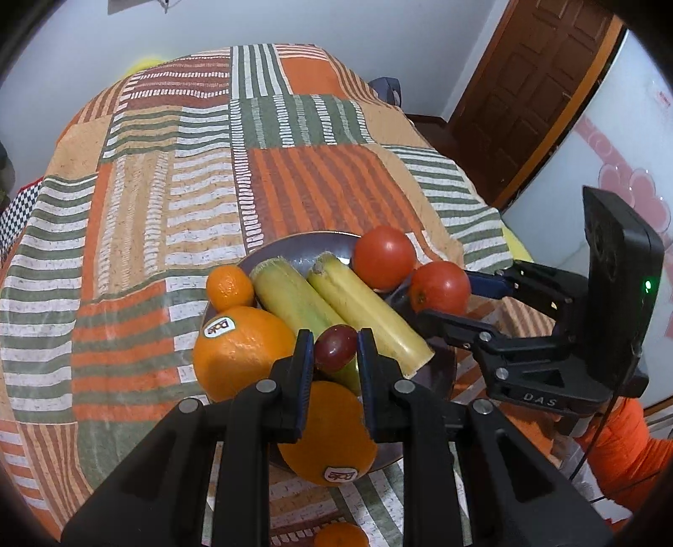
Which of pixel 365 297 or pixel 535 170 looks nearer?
pixel 365 297

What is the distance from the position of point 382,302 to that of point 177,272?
16.8 centimetres

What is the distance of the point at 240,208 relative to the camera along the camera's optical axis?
24.0cm

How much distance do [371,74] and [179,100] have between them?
4.601ft

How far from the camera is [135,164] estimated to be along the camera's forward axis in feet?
0.74

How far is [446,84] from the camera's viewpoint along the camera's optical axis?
1502mm

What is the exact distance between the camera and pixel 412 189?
0.31 meters

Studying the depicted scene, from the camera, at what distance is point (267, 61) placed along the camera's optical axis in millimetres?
386

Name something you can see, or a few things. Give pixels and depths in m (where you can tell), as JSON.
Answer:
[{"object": "small mandarin", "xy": [229, 286], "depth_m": 0.162}, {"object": "red grape", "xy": [335, 347], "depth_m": 0.132}, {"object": "brown door", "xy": [526, 84]}, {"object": "dark plate", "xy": [295, 248], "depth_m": 0.219}, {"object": "tomato", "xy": [384, 257], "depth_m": 0.185}]

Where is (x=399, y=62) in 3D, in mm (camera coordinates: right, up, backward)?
(391, 1313, -1195)

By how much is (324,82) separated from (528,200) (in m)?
1.13

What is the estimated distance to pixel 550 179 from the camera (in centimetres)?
83.0

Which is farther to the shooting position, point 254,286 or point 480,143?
point 480,143

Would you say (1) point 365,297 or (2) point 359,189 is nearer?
(1) point 365,297

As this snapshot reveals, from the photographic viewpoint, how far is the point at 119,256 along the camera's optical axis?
184mm

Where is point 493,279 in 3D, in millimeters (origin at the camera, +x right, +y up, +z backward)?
(118, -6, -170)

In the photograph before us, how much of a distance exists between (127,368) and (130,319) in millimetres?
42

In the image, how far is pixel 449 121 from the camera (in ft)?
5.83
